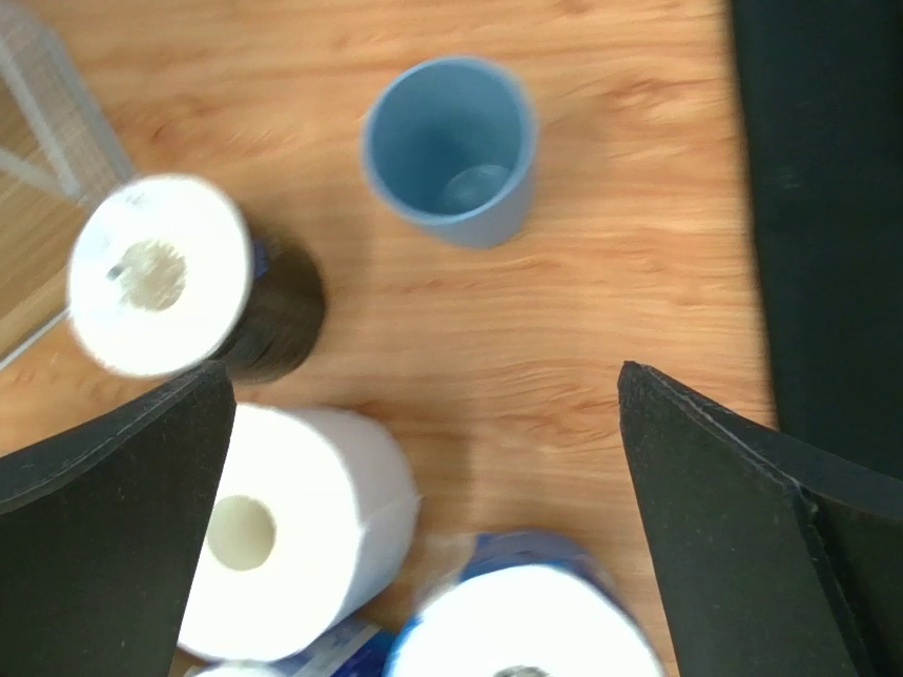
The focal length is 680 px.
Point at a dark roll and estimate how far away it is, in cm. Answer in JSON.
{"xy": [166, 274], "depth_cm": 32.2}
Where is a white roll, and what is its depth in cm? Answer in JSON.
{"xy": [300, 552], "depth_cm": 28.8}
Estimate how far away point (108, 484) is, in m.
0.09
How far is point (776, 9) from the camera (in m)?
0.37
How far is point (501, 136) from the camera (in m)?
0.36
